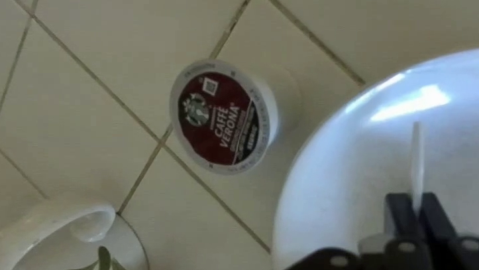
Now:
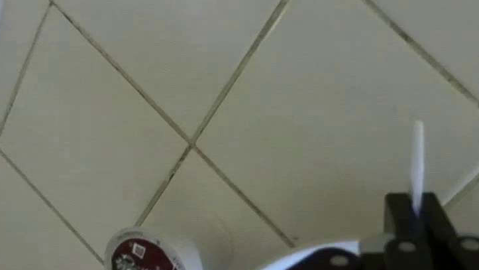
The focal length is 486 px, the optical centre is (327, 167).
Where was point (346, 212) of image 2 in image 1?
[438, 44]
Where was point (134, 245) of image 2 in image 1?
[205, 81]
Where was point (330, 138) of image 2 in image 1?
out of view
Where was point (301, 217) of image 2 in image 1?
[382, 58]
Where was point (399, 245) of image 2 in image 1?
on the gripper
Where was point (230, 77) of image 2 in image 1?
out of view
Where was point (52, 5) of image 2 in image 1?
out of view
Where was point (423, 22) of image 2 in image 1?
out of view
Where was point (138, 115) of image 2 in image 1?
out of view
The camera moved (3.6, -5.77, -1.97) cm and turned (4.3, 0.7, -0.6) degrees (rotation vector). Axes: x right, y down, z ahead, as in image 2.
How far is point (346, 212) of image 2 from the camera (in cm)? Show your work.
Match in image 1: (438, 44)
Lens distortion: small
Without the rotation = (438, 44) rotated by (-4.3, -0.7, 0.6) degrees = (431, 84)
Disparity in y = 84 - 212 = -128 px
Pixels from centre = 84 - 167 = -83 px
Depth = (focal length × move down - pixels from centre × move ahead) / disparity = (486 × (-5.77) - (-83) × (-1.97)) / (-128) = (-2804.22 - 163.51) / (-128) = -2967.73 / (-128) = 23.2 cm
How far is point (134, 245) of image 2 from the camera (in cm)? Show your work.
Match in image 1: (205, 81)
Lens distortion: small
Without the rotation = (205, 81) rotated by (-4.3, -0.7, 0.6) degrees = (201, 117)
Disparity in y = 117 - 245 = -128 px
Pixels from centre = 117 - 167 = -50 px
Depth = (focal length × move down - pixels from centre × move ahead) / disparity = (486 × (-5.77) - (-50) × (-1.97)) / (-128) = (-2804.22 - 98.5) / (-128) = -2902.72 / (-128) = 22.7 cm
